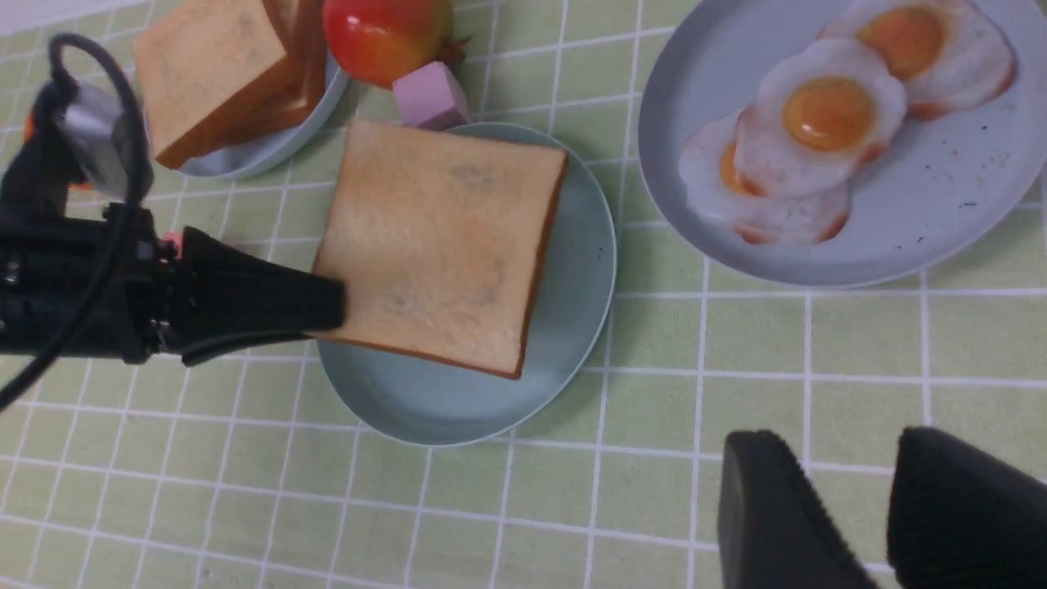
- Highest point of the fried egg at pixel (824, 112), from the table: 2.5cm
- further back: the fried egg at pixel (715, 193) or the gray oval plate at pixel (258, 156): the gray oval plate
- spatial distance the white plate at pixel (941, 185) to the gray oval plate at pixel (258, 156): 42.6cm
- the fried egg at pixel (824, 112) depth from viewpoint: 34.9cm
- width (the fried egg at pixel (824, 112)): 8.4cm
